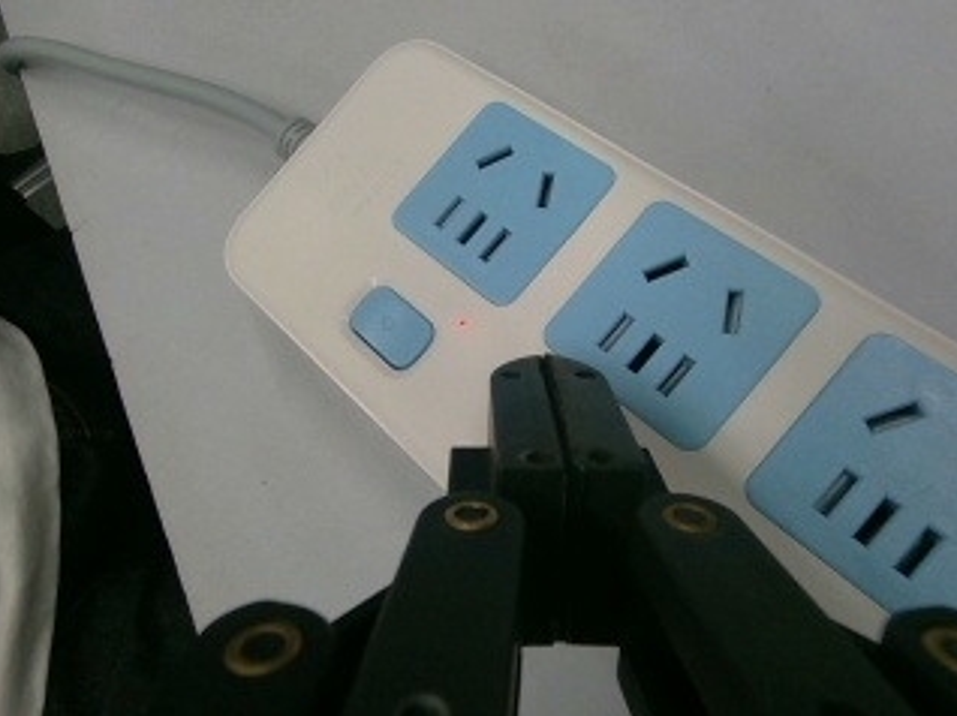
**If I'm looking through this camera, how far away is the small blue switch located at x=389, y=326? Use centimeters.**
12.8 centimeters

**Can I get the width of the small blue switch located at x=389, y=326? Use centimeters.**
1.1 centimeters

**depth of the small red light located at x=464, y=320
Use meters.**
0.123 meters

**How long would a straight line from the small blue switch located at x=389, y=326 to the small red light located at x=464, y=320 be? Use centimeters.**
1.5 centimeters

